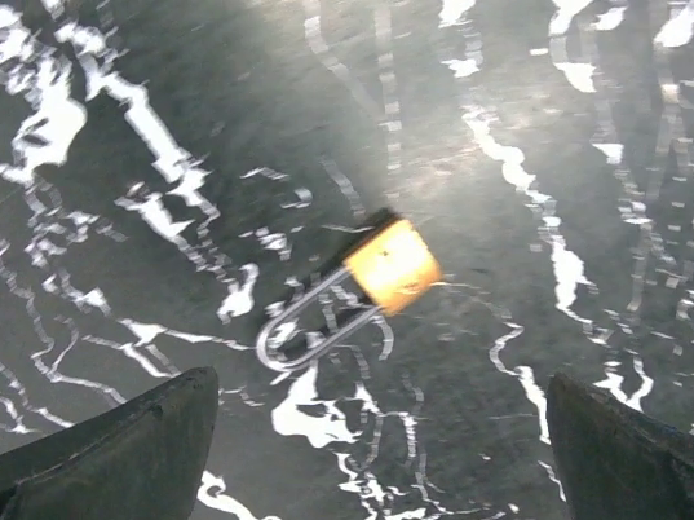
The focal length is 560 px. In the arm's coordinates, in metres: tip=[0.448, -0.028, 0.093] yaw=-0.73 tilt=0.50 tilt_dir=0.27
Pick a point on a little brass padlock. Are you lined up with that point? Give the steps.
Little brass padlock: at (392, 265)
Going straight down, the gripper lands at: (329, 284)
Offset right in the picture ≈ 0.022 m
Offset up in the picture ≈ 0.007 m
Picture right, in the arm's axes = (cos(yaw), sin(yaw)) = (cos(-0.73), sin(-0.73)) = (0.745, -0.667)
Picture up, in the arm's axes = (-sin(yaw), cos(yaw)) = (0.667, 0.745)
Move = offset right × picture right + offset up × picture up = 0.022 × (0.745, -0.667) + 0.007 × (0.667, 0.745) = (0.021, -0.009) m
Target = tip + move = (0.448, -0.028) + (0.021, -0.009) = (0.469, -0.037) m
Distance to move = √(0.021² + (-0.009)²) = 0.023 m
Lined up (within 0.02 m)? 0.023 ≥ 0.02, so no
